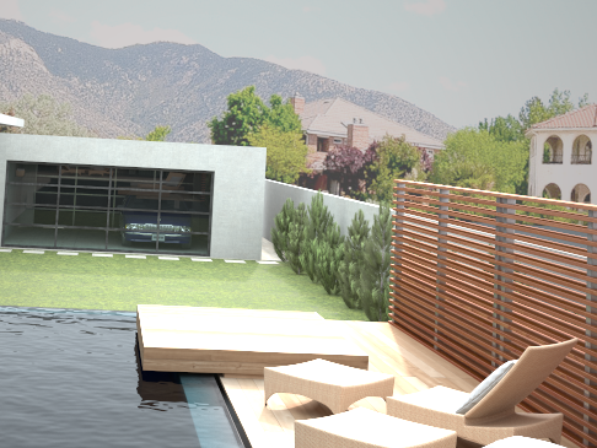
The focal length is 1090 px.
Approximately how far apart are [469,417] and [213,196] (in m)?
19.7

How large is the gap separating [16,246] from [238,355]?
17.8 meters

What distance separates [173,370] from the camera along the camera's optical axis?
979cm

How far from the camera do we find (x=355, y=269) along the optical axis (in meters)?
19.7

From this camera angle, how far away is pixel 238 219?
27240 millimetres

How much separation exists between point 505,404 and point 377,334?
4.87m

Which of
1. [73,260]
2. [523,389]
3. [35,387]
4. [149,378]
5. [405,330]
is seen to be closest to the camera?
[523,389]

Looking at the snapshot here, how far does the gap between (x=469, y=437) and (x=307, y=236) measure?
15220mm

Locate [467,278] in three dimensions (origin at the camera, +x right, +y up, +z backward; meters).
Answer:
(1.63, -0.50, -11.01)

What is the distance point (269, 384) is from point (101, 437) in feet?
5.50

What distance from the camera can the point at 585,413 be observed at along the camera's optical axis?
8.35m

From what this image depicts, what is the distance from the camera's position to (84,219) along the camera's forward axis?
87.7ft

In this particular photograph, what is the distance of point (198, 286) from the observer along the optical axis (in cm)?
2121

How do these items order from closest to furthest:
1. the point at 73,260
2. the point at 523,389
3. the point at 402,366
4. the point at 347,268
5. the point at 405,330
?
the point at 523,389 → the point at 402,366 → the point at 405,330 → the point at 347,268 → the point at 73,260

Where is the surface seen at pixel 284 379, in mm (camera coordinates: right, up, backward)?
(-124, -1197, -8809)

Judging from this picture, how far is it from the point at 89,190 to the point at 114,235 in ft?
4.14

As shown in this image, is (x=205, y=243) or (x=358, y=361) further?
(x=205, y=243)

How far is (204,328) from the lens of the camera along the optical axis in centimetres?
1092

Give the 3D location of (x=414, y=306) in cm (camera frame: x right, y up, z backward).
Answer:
(129, -90, -1268)

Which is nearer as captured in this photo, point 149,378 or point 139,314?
point 149,378

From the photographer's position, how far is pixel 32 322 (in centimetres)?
1207

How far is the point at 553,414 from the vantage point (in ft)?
26.7

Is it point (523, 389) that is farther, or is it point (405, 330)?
point (405, 330)
